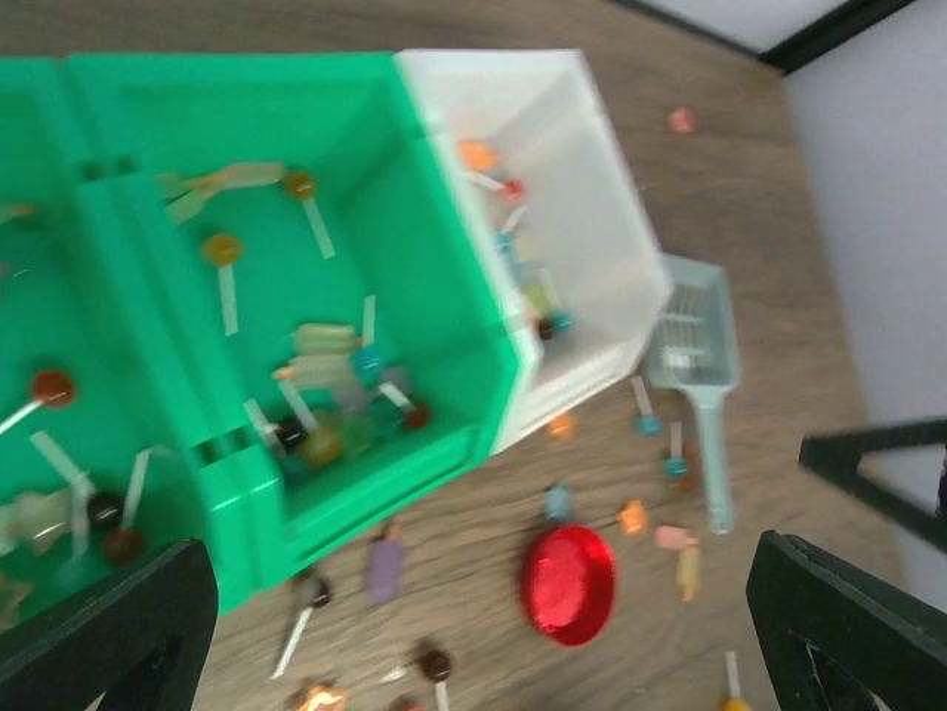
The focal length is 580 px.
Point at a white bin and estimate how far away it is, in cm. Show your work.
Position in the image: (527, 102)
Edges: (505, 50), (590, 395)
Apparent size = √((590 - 505)² + (395 - 50)²) = 355 px
Physical size ≈ 18.5 cm
Depth = focal length · physical size / apparent size = 580 · 18.5 / 355 = 30.2 cm
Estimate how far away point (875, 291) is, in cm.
63.6
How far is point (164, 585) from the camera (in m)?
0.081
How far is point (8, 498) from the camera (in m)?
0.201
